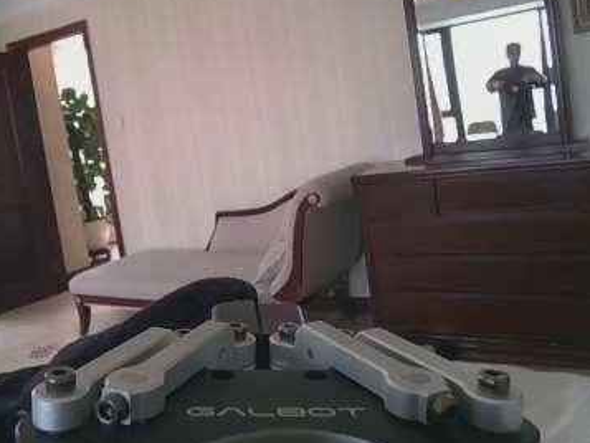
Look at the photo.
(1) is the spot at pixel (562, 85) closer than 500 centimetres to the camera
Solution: yes
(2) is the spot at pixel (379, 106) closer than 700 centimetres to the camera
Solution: yes
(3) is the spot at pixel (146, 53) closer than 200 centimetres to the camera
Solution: no
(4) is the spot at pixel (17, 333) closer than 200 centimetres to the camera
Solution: no
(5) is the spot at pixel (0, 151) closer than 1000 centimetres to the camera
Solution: yes
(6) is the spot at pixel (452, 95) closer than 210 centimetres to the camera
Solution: no
